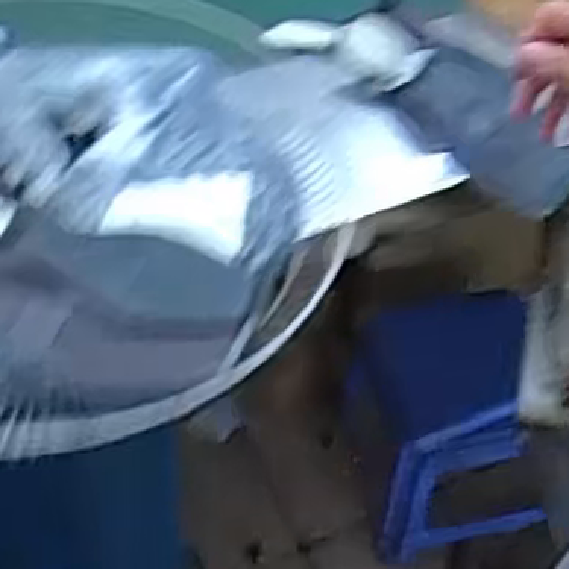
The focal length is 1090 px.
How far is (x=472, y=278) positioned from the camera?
1.594m

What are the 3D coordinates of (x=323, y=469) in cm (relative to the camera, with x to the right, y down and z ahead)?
(5.7, 26.4, 158.2)

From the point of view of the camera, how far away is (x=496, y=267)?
1582 millimetres

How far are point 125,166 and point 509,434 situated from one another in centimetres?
75.2

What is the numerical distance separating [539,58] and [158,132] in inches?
11.91

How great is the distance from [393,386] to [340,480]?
154 mm

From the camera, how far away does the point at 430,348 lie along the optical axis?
5.270ft

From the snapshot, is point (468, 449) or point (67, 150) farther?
point (468, 449)

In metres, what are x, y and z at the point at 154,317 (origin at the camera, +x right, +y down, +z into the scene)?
(-0.076, 0.019, 0.643)

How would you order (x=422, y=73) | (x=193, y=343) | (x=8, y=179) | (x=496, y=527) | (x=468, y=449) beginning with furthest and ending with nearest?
(x=496, y=527) > (x=468, y=449) > (x=422, y=73) > (x=8, y=179) > (x=193, y=343)

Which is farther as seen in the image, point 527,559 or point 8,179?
point 527,559

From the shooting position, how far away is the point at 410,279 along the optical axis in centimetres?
160.0

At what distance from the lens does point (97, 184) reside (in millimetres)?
766

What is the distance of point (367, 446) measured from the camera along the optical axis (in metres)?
1.590

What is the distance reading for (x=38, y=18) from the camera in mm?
871

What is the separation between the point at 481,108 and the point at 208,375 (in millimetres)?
358

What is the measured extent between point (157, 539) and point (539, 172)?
0.906 meters

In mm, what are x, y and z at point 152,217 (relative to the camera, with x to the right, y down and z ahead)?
(-87, -44, 716)

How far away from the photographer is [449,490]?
60.57 inches

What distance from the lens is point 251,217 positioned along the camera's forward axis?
703mm

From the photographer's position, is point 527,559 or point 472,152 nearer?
point 472,152

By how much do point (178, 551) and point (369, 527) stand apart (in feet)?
0.886

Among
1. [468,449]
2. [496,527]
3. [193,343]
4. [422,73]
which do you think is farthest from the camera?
[496,527]
